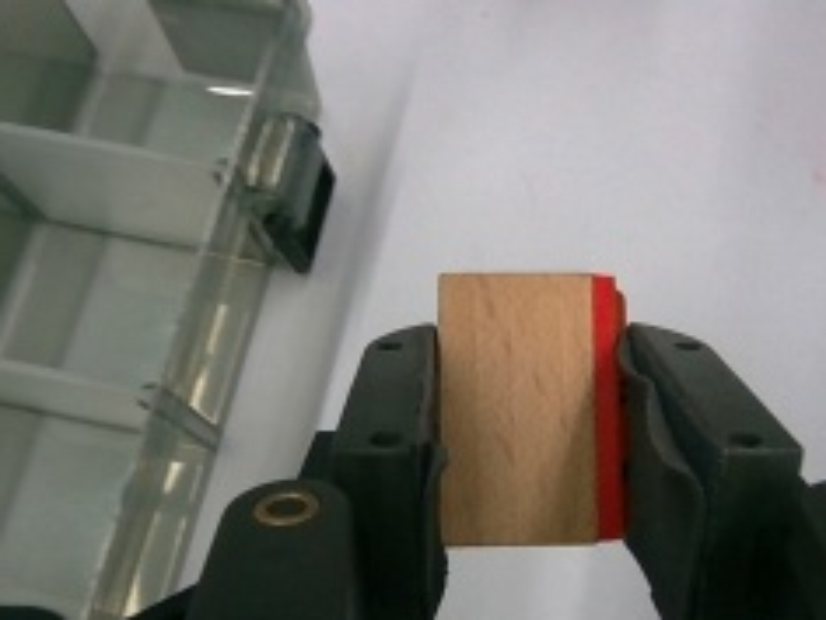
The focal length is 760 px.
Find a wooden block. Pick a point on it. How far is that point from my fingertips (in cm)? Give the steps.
Where the fingertips would meet: at (547, 434), depth ≈ 11.2 cm
Wooden block: at (526, 324), depth ≈ 9.2 cm
Forward = object depth − fingertip depth = 9.2 − 11.2 = -2.0 cm
Right of the fingertips ≈ -0.4 cm
Down from the fingertips ≈ -1.4 cm
Total distance = √(forward² + right² + down²) = √((-2.0)² + (-0.4)² + (-1.4)²) = 2.5 cm
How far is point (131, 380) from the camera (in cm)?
18.6
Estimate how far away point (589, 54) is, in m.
0.210
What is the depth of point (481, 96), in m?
0.207
